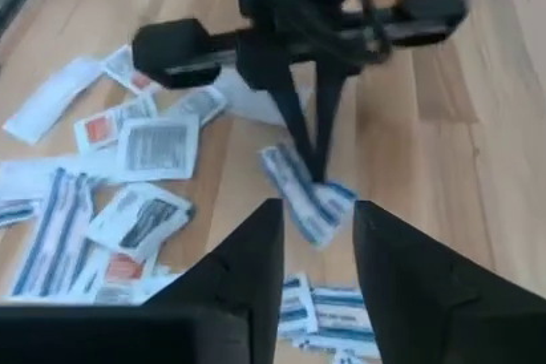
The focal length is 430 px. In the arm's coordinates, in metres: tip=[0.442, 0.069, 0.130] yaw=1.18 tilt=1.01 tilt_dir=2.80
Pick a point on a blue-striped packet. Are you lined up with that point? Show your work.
Blue-striped packet: pixel (296, 320)
Spot straight below the gripper: (320, 346)
Offset right in the picture: about -0.012 m
Offset up in the picture: about 0.013 m
Picture right, in the arm's axes = (cos(yaw), sin(yaw)) = (cos(1.18), sin(1.18)) = (0.381, 0.925)
Picture up, in the arm's axes = (-sin(yaw), cos(yaw)) = (-0.925, 0.381)
Move = offset right * picture right + offset up * picture up = -0.012 * (0.381, 0.925) + 0.013 * (-0.925, 0.381) = (-0.017, -0.006) m
Goal = tip + move = (0.442, 0.069) + (-0.017, -0.006) = (0.425, 0.063) m
Length of the move = sqrt((-0.017)^2 + (-0.006)^2) = 0.018 m
Lined up (within 0.02 m)? 0.018 < 0.02, so yes
